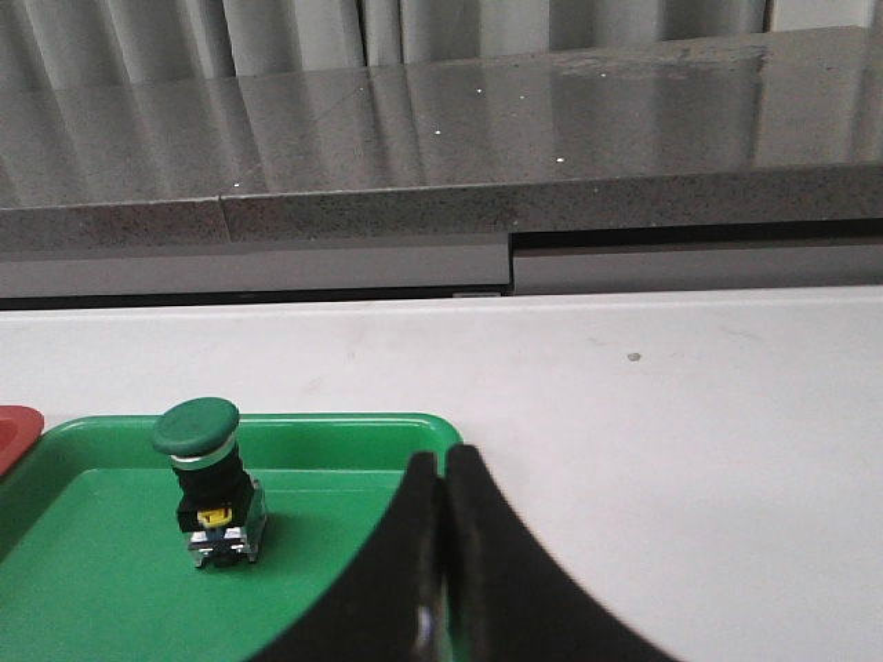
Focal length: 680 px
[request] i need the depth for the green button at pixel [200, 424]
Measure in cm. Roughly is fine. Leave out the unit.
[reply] 30
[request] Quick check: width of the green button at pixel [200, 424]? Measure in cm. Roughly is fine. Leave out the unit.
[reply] 4
